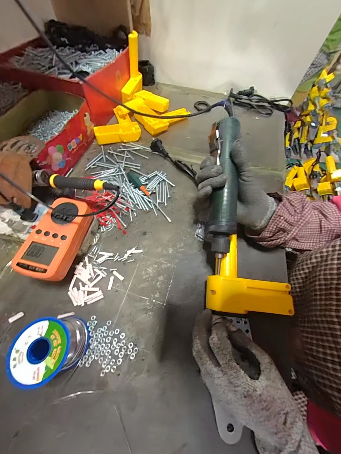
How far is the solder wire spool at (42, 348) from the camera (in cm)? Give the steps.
Edges: (6, 372), (86, 324)
Actual span ≈ 12.2 cm
Span in pixels = √((86 - 6)² + (372 - 324)²) = 93 px
Focal length ≈ 170 px
Distance from the camera = focal length · actual span / span in pixels = 170 · 12.2 / 93 = 22.3 cm
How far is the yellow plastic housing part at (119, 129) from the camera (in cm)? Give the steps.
Edges: (93, 129), (141, 129)
Actual span ≈ 13.2 cm
Span in pixels = 141 - 93 = 48 px
Distance from the camera = focal length · actual span / span in pixels = 170 · 13.2 / 48 = 46.8 cm
